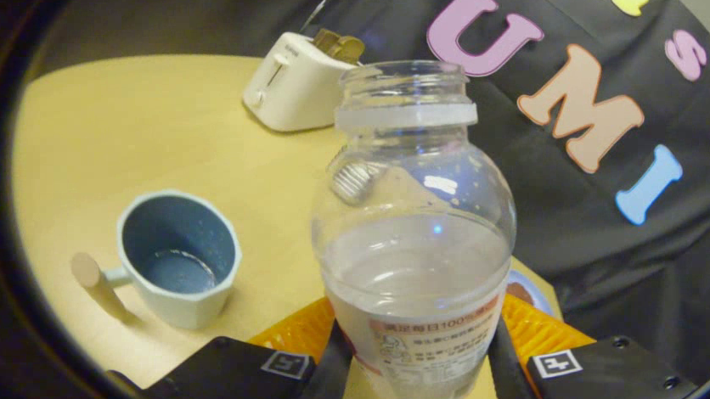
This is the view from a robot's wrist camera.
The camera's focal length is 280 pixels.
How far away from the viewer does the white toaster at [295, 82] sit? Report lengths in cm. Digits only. 38.5
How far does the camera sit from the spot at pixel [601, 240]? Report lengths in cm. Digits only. 60.6
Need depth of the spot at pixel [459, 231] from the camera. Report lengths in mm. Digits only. 71
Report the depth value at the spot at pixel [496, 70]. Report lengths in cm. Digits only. 61.9
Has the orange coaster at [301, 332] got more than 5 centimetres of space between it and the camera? yes
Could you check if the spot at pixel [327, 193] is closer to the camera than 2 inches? no
